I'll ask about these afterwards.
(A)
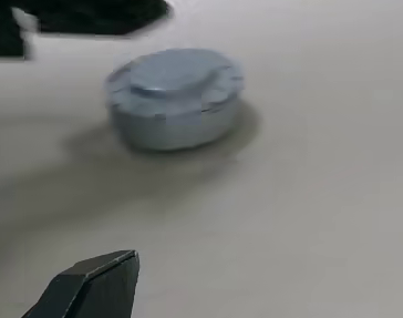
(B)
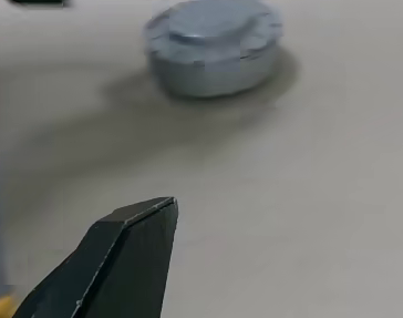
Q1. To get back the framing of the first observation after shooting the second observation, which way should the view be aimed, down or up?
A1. up

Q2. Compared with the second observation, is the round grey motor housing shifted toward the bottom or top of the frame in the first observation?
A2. bottom

